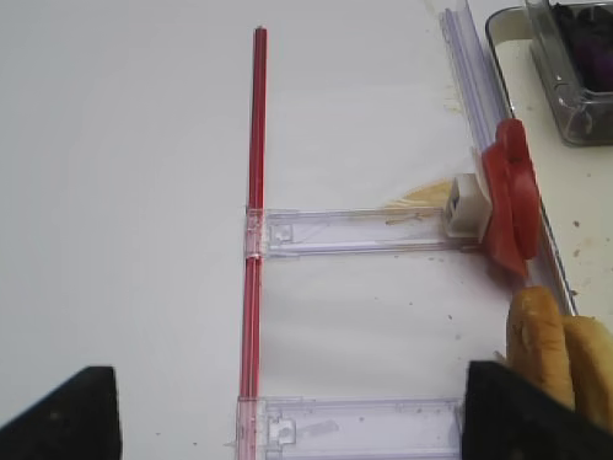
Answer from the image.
How far left or right should I steer the arm to line up with the bun halves seen at <575, 362>?
In the left-right direction, the bun halves seen at <575, 362> is displaced from the claw by 12.4 cm to the right.
would 20 cm of forward travel leave the gripper short of the bun halves seen at <575, 362>
no
